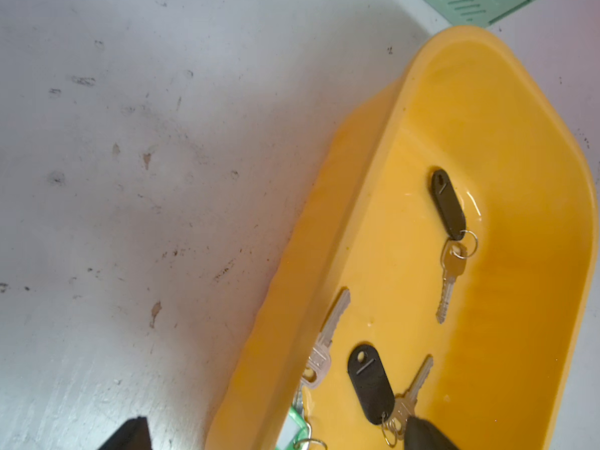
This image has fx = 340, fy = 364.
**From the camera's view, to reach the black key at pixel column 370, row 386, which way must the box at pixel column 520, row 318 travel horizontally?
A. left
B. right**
A

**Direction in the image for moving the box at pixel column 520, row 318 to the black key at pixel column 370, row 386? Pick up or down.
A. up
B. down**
B

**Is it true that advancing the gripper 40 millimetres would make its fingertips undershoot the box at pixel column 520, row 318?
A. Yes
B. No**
A

